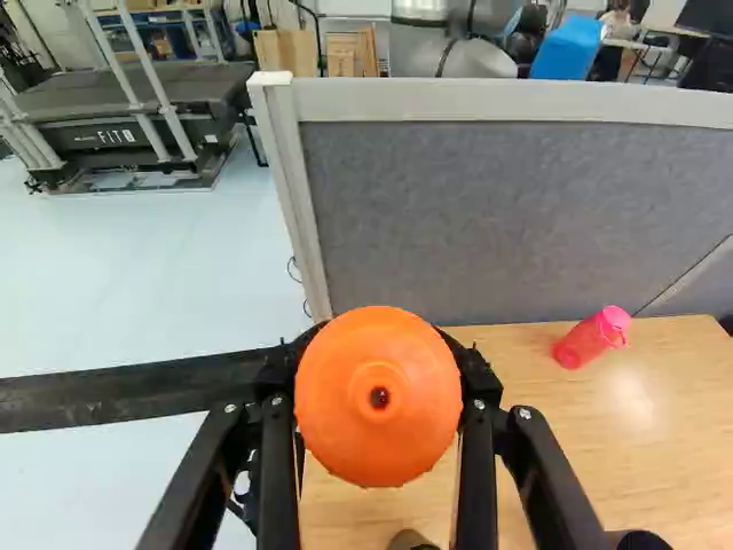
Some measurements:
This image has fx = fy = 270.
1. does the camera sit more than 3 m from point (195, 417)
nope
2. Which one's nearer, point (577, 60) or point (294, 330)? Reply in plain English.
It's point (294, 330).
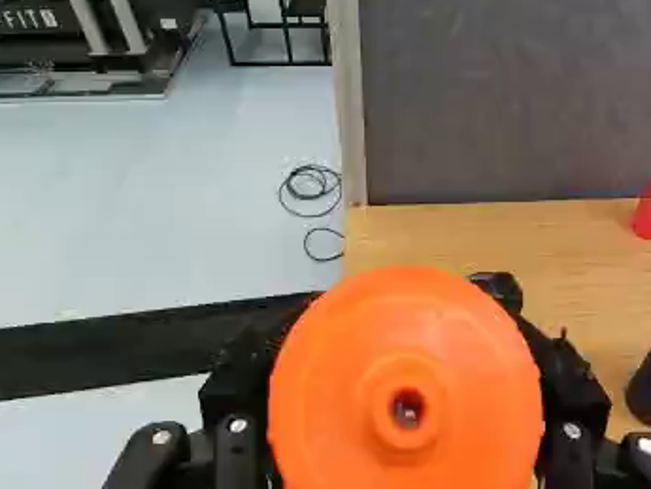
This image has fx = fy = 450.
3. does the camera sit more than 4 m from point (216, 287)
nope
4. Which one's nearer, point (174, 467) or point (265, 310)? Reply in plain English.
It's point (174, 467).
